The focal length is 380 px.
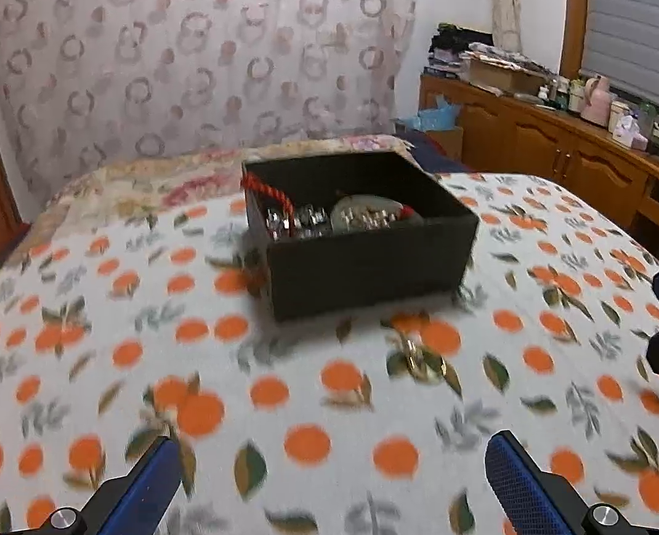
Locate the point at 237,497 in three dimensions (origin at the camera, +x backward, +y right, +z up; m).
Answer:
(-0.133, -0.039, -0.094)

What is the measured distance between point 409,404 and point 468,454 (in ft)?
0.127

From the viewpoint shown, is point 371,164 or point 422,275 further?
point 371,164

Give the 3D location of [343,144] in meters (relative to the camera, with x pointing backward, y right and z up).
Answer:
(-1.410, 0.054, 0.477)

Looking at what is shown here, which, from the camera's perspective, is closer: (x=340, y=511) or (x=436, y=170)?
(x=340, y=511)

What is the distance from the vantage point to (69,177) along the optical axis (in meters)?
1.713

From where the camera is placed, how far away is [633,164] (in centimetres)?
99.6

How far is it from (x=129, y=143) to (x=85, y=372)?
1.989 metres

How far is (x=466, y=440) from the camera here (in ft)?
0.514

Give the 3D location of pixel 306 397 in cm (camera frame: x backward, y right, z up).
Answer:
(-17.7, -1.1, -6.3)

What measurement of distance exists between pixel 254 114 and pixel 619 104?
182.3 cm

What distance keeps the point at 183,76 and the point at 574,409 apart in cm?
208.6

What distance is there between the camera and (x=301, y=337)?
0.693ft

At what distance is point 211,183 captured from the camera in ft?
3.721

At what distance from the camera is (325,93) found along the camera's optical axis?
2013 mm

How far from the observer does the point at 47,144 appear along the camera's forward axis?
156.1 centimetres

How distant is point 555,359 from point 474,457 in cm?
9.3

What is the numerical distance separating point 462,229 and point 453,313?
0.054 meters

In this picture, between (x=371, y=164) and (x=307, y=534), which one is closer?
(x=307, y=534)

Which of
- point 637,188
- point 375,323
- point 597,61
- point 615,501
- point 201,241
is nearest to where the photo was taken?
point 615,501

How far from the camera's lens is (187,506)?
127 mm

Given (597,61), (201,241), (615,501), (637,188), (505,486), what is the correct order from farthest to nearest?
1. (597,61)
2. (637,188)
3. (201,241)
4. (615,501)
5. (505,486)

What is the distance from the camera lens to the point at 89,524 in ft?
0.182
